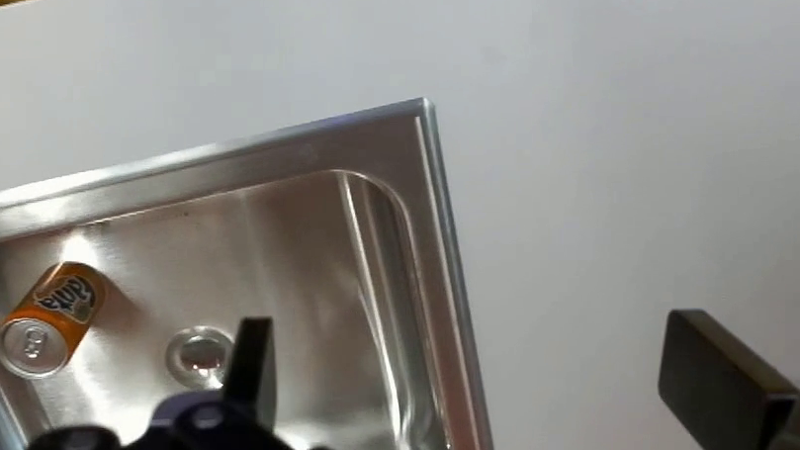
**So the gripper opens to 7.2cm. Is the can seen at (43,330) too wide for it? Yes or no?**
No

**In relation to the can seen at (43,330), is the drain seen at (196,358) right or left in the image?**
Right

